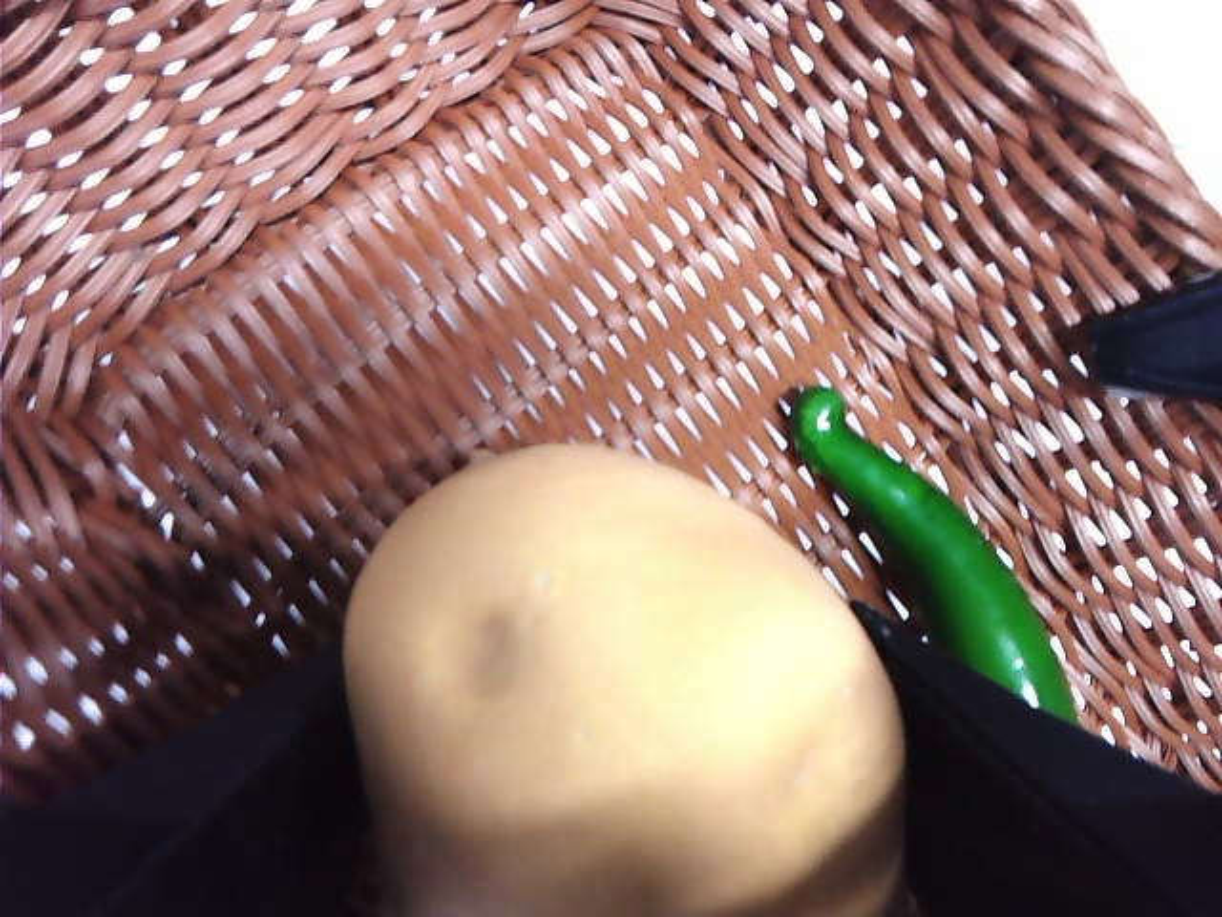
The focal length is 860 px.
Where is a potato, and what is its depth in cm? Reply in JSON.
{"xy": [625, 711], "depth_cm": 8.0}
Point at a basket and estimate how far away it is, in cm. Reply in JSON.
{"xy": [333, 247], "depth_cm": 17.4}
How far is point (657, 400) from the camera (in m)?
0.181
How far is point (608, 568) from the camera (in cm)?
8.8
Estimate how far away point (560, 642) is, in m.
0.083
